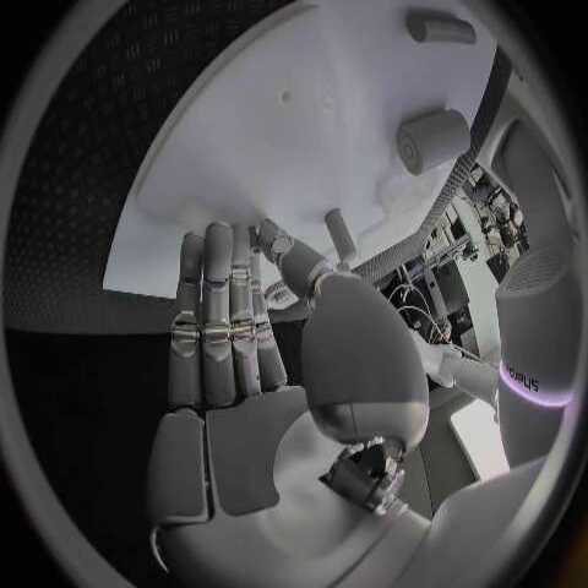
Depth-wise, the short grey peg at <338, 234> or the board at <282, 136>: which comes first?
Closer: the board
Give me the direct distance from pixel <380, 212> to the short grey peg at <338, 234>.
About 4.2 inches.
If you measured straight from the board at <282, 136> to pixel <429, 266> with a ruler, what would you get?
Roughly 56.7 inches.
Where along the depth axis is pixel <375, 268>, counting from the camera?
That's 19.0 inches.
